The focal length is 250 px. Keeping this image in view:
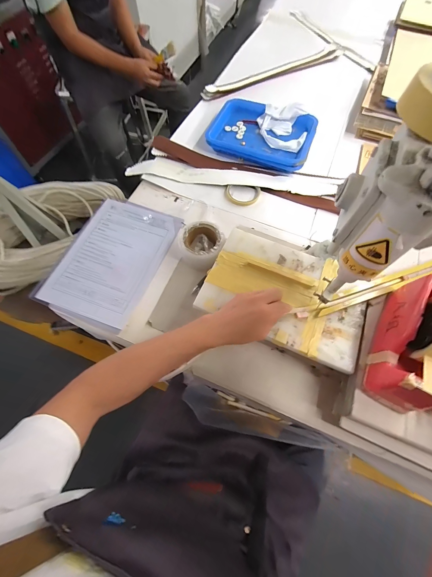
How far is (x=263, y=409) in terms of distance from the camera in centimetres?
59.9

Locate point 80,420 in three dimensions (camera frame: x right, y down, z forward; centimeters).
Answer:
(-18.1, 17.6, 33.4)

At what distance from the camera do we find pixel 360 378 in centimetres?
41.1

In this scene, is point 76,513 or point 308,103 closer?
point 76,513

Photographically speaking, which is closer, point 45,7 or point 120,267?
point 120,267

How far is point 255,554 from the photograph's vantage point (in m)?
0.407

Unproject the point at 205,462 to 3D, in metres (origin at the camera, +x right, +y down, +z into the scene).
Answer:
(-0.022, 0.379, 0.543)

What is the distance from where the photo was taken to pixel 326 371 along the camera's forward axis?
0.472 metres

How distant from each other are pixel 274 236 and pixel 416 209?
38.8 cm

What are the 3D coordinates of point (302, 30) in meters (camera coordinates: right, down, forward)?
(0.327, -0.980, 0.948)

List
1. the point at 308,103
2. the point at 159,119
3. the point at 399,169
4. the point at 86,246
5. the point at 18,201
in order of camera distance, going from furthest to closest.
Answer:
the point at 159,119, the point at 308,103, the point at 18,201, the point at 86,246, the point at 399,169

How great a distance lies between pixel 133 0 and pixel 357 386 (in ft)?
5.936

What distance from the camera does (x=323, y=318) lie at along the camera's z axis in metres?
0.449

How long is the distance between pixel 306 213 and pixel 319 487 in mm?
642

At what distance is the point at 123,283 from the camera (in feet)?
1.766

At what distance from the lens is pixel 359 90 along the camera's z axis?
0.828 meters

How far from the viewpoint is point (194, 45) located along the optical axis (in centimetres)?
179.0

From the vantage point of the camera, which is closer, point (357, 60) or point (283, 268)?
point (283, 268)

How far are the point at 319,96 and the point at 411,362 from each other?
0.891m

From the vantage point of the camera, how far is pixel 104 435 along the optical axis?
520 mm

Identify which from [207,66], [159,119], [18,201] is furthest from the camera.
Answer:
[207,66]

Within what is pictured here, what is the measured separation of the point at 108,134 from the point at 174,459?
117.1cm

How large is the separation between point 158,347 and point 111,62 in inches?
44.41
